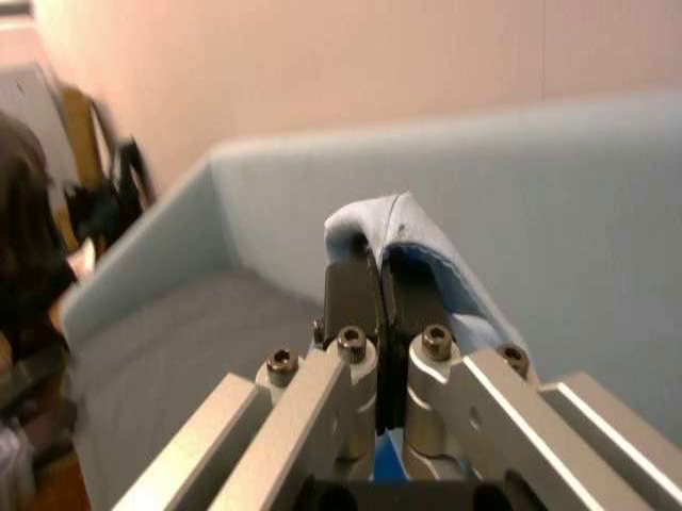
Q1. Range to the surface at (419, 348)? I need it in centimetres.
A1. 9.4 cm

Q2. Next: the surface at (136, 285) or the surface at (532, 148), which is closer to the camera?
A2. the surface at (532, 148)

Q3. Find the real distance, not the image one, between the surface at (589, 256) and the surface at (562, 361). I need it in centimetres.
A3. 13.8 cm

